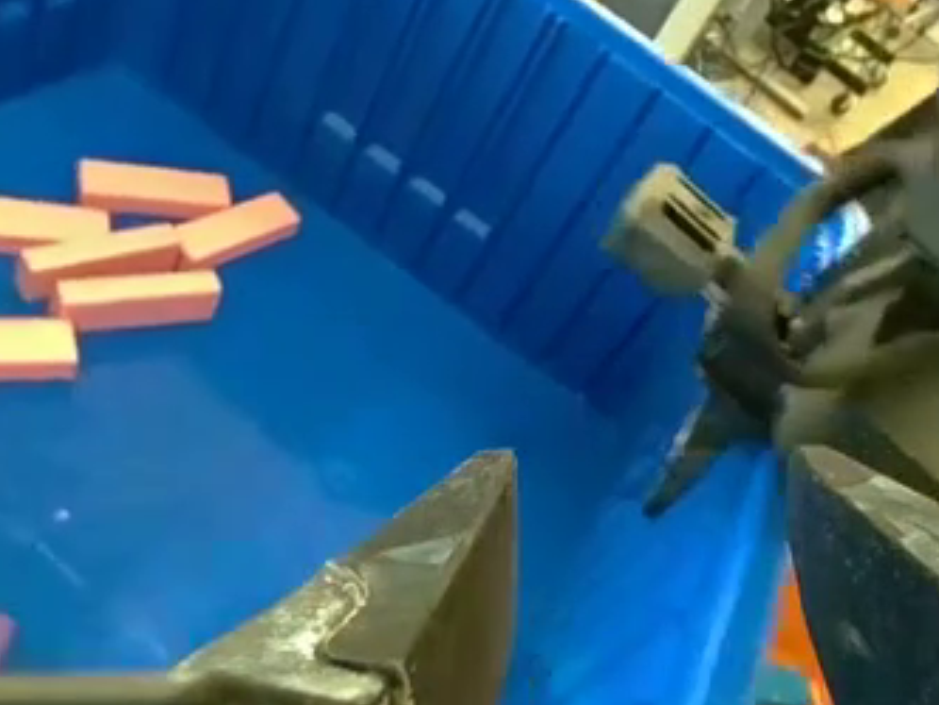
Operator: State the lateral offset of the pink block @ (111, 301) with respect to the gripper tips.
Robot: Around 19.5 centimeters left.
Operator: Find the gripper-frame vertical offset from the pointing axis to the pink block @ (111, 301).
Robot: Move 5.5 centimeters down.
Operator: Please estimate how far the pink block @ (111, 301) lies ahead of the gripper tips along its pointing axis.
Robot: The pink block @ (111, 301): 24.4 centimeters.
